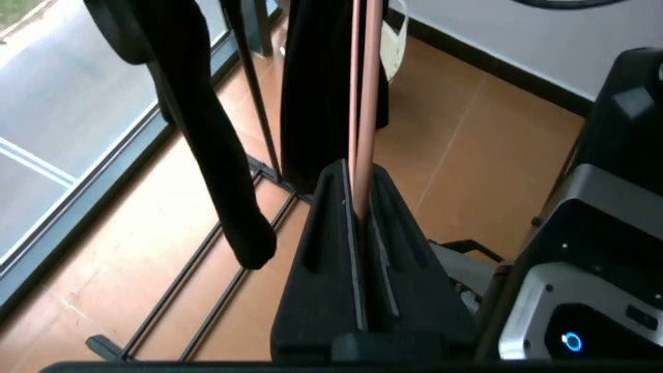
Relative to the camera, is the surface at (24, 232) farther off than the surface at (436, 132)? (yes/no)
No.
In terms of distance from the camera, does the surface at (20, 212) exceed the surface at (463, 172)? (yes/no)
No.
How far apart, point to point, are the surface at (20, 212) and the surface at (124, 317)?
0.44 m.
Find the distance between the surface at (436, 132) and the surface at (463, 172).
0.20 m.
How far away from the viewer does the surface at (548, 67) sit?
1.36 m.
Which is nearer to the camera, would you say: the surface at (536, 123) or the surface at (124, 317)?
The surface at (124, 317).
how far the surface at (548, 67) from the surface at (536, 123)
0.23 m.
